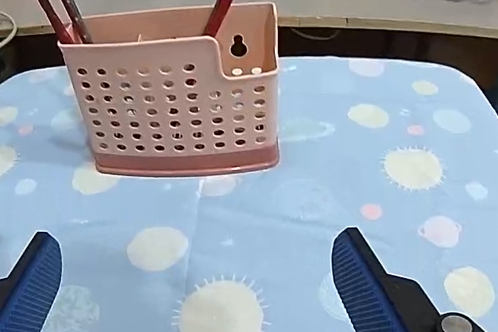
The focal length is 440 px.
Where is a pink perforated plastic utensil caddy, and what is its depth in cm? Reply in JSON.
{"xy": [172, 99], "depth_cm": 37.9}
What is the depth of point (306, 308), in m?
0.298
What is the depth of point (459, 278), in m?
0.293
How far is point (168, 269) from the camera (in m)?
0.340
